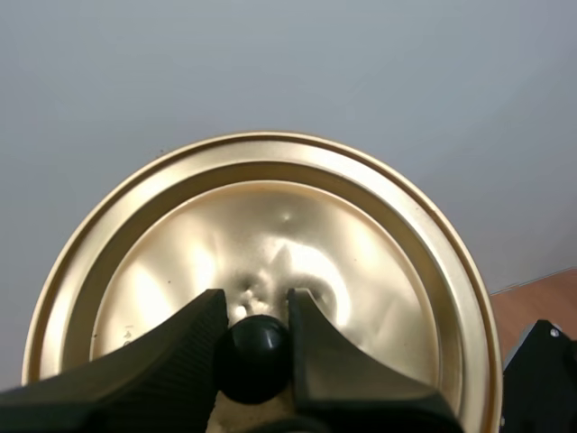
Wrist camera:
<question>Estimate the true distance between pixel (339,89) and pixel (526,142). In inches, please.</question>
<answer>10.4 inches.</answer>
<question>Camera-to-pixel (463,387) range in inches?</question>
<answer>4.9 inches.</answer>
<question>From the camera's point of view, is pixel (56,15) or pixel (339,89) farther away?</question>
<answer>Pixel (339,89).</answer>
